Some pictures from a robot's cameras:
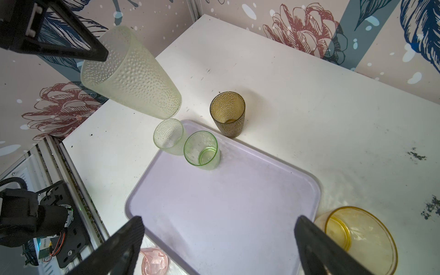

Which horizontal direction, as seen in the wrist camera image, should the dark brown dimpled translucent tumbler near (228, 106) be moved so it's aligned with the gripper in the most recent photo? left
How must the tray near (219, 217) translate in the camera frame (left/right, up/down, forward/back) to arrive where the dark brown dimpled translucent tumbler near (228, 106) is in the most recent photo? 0.9 inches right, 9.1 inches up, 2.0 inches forward
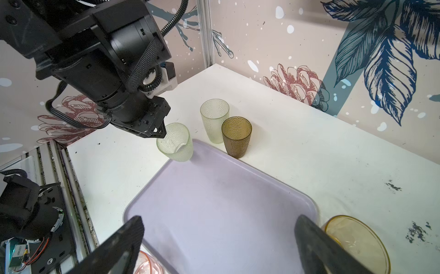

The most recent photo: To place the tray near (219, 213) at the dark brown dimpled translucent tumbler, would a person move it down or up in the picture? up
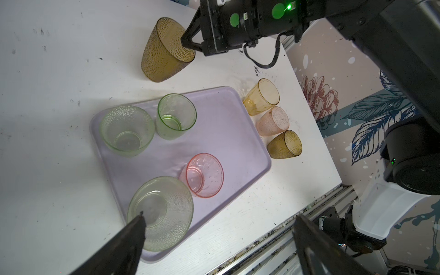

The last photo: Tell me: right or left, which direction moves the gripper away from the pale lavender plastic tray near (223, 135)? left
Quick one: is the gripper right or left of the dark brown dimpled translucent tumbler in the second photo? left
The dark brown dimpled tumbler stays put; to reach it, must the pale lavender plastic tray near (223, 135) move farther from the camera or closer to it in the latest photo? closer
